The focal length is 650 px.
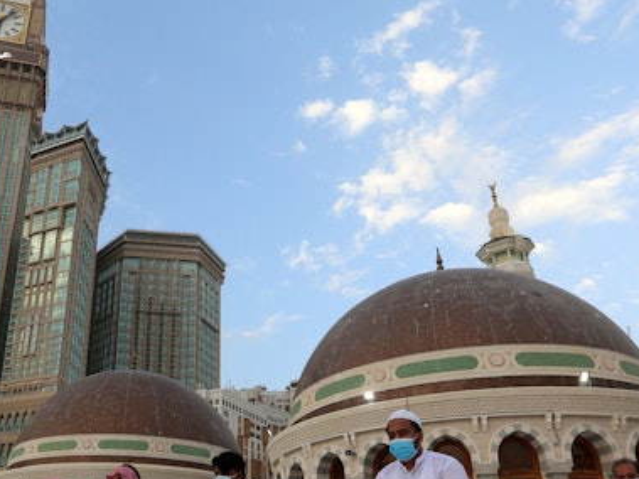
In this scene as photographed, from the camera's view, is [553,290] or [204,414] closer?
[553,290]

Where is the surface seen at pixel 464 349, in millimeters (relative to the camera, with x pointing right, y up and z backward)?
(4277, -3383, -20269)

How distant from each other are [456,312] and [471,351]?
1783 mm

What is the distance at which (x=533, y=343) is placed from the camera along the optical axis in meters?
20.5

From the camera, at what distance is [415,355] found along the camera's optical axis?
20.6 meters

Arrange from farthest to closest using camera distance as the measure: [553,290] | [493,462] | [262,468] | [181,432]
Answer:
1. [262,468]
2. [181,432]
3. [553,290]
4. [493,462]

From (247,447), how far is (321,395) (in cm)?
4217

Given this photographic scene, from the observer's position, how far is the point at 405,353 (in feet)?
68.6

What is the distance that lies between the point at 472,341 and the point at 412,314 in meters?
2.36

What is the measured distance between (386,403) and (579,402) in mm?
5280

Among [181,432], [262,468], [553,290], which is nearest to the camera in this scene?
[553,290]

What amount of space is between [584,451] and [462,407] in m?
3.68

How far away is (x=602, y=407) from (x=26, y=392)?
2523 inches

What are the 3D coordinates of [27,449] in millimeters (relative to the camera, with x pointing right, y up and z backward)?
(-13820, -9982, -28932)

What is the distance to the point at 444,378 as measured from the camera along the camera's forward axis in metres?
19.8

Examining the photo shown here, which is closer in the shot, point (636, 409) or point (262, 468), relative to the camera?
point (636, 409)

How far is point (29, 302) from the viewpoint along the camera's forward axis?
7451 cm

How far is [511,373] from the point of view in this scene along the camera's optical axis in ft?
64.7

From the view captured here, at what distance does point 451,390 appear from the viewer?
19543 millimetres

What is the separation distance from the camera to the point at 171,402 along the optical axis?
103 feet

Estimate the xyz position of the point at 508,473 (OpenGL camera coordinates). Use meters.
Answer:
(5.24, -6.63, -18.90)

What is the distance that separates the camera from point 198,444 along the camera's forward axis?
3027 centimetres
